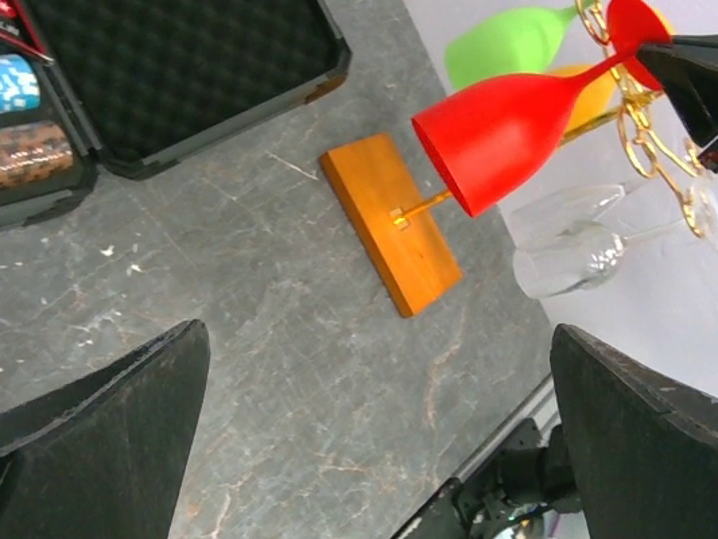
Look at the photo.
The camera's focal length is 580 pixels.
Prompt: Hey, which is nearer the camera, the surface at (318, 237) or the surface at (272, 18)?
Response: the surface at (272, 18)

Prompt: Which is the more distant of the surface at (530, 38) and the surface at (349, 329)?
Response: the surface at (349, 329)

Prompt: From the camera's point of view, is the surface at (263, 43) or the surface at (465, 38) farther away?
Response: the surface at (465, 38)

